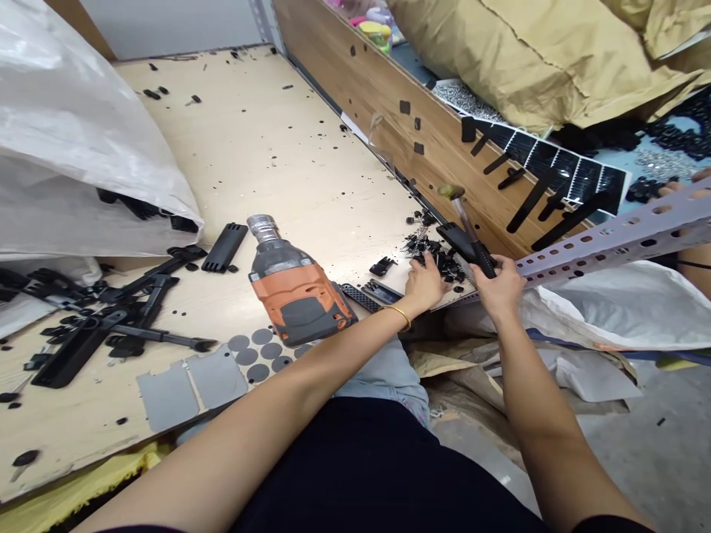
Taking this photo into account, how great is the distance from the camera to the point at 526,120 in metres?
0.483

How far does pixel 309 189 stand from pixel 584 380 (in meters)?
0.918

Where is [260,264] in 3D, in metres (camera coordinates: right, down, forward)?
(-0.080, -0.002, 0.211)

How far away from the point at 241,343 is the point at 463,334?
2.455ft

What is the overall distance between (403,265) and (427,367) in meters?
0.307

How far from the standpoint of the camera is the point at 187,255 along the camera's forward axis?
45.6 cm

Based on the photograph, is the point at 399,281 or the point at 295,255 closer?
the point at 295,255

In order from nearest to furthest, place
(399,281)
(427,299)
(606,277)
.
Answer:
1. (427,299)
2. (399,281)
3. (606,277)

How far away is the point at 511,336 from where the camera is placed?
28.8 cm

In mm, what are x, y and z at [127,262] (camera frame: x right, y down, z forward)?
(-422, -9, 494)

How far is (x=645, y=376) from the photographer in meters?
0.931

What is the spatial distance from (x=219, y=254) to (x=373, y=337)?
348 mm

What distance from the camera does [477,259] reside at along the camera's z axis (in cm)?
34.0

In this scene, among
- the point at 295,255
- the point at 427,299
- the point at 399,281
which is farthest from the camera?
the point at 399,281

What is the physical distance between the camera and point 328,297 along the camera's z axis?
0.207 meters

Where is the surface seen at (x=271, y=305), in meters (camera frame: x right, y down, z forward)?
(-0.069, 0.043, 0.203)

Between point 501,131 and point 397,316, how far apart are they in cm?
55.6

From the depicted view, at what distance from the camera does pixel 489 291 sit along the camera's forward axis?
314 millimetres

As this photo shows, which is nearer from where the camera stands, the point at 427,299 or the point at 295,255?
the point at 295,255

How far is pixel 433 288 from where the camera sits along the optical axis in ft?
1.146

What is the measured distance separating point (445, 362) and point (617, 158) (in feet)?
2.663

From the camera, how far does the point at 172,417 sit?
38.2 cm
